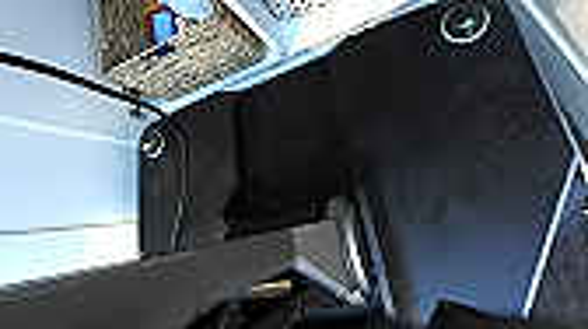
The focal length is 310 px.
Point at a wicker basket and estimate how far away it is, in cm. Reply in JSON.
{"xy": [218, 47], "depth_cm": 64.2}
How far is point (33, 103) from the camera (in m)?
0.560
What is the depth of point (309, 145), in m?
0.494
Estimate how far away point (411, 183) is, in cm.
38.3
